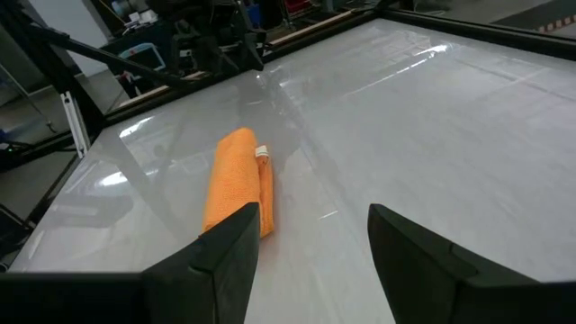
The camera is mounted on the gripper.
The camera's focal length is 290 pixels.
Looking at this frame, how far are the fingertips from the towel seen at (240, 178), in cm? It measures 19 cm.
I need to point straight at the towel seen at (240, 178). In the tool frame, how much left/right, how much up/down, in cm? It's 6 cm left and 6 cm down.
